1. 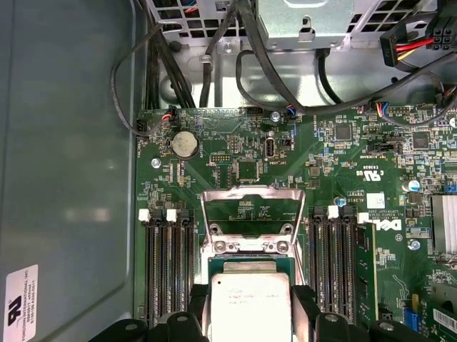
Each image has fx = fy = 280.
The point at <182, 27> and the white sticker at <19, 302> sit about 21cm from each other.
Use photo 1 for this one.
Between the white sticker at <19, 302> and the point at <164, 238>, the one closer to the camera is the white sticker at <19, 302>.
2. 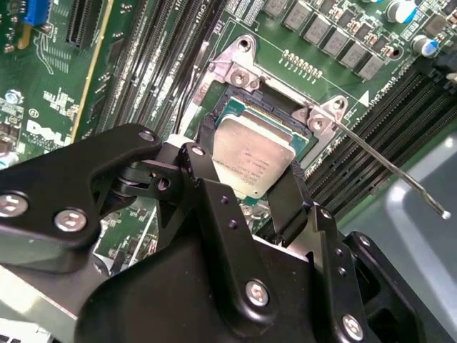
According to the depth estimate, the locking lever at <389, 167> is 11cm from the camera.
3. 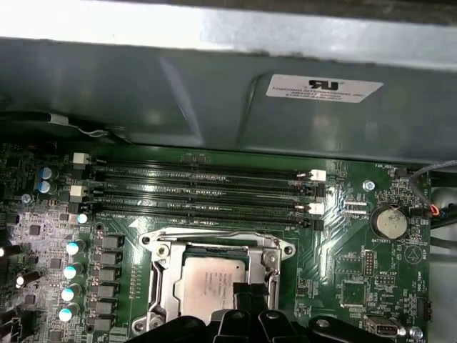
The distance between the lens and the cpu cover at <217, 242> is 18cm.
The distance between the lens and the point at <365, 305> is 19cm.
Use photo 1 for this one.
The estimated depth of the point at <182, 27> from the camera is 22cm.
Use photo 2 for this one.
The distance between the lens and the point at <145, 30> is 13cm.
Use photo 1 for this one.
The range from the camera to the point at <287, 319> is 14cm.
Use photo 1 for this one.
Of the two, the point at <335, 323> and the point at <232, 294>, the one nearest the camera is the point at <335, 323>.
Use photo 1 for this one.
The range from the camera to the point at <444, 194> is 21cm.
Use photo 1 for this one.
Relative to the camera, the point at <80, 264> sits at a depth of 15cm.
